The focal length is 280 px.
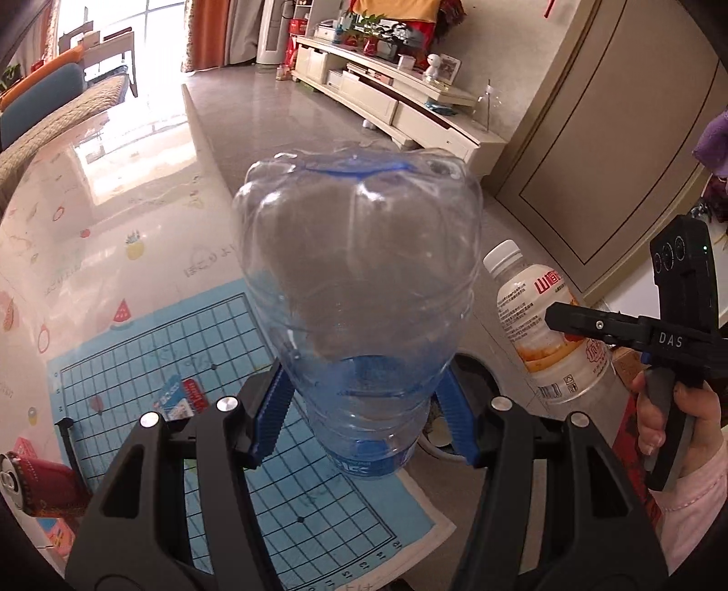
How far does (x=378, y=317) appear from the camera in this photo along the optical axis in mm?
78

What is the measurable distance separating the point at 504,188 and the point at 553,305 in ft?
4.817

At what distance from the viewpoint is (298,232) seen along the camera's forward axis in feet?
0.242

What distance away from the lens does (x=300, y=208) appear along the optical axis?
2.86 inches

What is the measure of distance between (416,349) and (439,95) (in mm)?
1432

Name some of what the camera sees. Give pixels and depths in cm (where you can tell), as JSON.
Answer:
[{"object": "blue label", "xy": [370, 377], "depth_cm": 8.6}, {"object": "red drink can", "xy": [39, 482]}, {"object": "small blue-and-red wrapper", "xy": [180, 396], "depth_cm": 22.2}, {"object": "blue grid mat", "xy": [191, 364], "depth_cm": 24.5}]

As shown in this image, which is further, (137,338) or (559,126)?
(559,126)

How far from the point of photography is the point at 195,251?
1.049ft

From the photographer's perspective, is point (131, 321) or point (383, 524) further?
point (131, 321)

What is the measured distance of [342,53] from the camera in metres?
1.409

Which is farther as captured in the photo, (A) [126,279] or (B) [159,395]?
(A) [126,279]

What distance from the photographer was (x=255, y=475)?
0.202 m

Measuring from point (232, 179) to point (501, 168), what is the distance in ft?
4.445

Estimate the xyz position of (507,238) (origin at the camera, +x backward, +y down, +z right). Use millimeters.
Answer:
(-1238, -229, 692)

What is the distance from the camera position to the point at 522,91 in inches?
39.06

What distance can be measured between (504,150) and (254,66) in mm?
2813

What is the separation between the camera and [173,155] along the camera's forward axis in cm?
42.4

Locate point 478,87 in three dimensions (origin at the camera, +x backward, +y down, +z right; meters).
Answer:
(-1.162, -1.079, 0.616)
